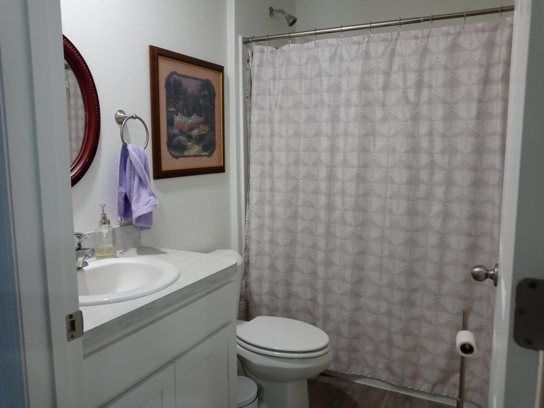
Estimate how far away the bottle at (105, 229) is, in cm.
174.0
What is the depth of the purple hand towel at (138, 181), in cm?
188.5
